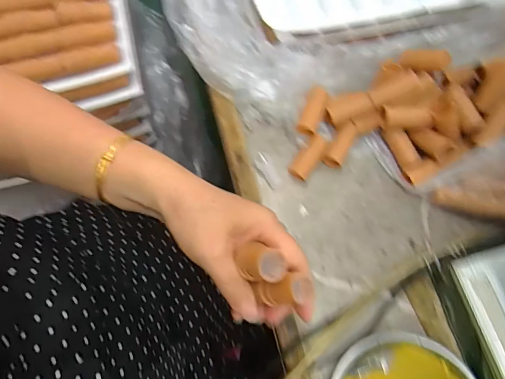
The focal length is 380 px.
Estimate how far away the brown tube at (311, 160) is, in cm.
38.0
